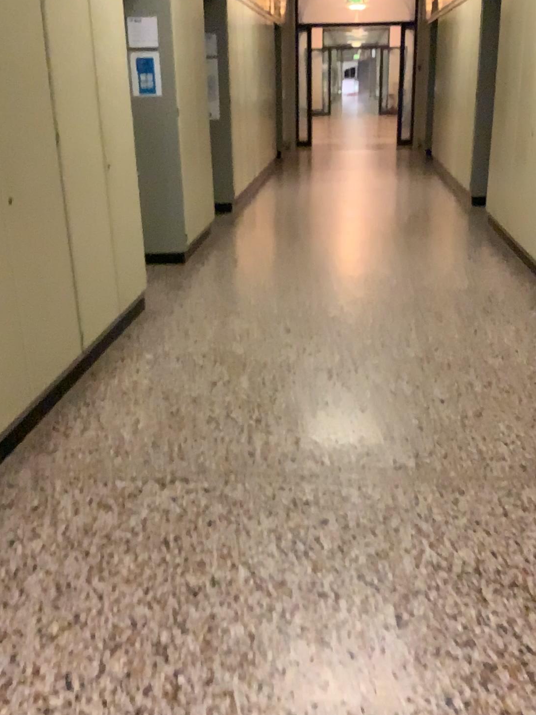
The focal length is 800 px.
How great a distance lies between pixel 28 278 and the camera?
320cm

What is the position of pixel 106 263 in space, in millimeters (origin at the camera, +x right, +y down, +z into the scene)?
(-847, -491, 4204)

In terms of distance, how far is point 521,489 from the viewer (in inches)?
111

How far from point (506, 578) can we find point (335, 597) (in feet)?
1.69

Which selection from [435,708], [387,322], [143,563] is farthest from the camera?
[387,322]

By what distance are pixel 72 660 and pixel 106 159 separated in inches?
112

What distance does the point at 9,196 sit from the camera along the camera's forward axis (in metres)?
3.02

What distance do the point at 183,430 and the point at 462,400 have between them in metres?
1.27

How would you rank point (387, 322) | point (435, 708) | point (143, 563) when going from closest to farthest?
point (435, 708) → point (143, 563) → point (387, 322)

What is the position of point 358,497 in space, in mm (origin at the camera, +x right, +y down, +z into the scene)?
(322, 498, 2818)

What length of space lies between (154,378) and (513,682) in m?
2.48

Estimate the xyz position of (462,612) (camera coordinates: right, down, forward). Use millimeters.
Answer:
(538, 706, 2174)

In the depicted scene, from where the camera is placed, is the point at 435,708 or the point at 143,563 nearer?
the point at 435,708

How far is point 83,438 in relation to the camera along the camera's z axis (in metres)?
3.33

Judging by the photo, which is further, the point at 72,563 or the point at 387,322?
the point at 387,322

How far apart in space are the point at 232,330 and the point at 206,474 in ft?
5.89

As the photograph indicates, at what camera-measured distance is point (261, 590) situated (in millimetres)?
2302

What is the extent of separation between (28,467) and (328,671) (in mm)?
1574

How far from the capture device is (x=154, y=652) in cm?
206

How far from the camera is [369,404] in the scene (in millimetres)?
3629

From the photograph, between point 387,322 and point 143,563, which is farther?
point 387,322

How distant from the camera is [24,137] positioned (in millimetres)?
3157

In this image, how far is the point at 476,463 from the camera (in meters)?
3.03
